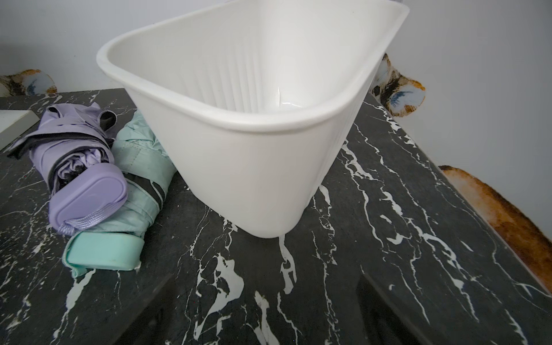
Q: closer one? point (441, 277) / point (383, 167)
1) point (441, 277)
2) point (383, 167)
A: 1
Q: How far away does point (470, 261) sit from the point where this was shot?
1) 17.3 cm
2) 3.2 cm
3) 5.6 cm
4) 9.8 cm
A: 1
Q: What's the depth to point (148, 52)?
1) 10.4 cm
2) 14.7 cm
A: 2
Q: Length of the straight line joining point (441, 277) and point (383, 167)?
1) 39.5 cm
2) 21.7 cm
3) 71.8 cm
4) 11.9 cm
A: 4
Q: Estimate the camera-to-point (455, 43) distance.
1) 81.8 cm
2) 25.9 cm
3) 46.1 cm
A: 2
